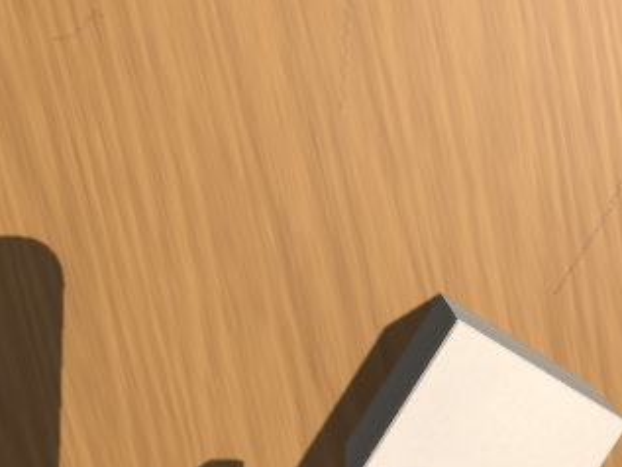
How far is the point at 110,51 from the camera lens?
15.1 cm

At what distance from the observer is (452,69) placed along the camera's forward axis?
0.489ft

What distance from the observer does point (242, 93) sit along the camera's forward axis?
5.93 inches

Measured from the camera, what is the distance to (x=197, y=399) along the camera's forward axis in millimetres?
157

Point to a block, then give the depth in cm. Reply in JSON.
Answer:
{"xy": [481, 438], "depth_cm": 13.3}

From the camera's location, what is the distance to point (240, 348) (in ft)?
0.51

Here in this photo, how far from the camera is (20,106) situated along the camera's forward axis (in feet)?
0.50

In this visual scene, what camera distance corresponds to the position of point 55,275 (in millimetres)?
155
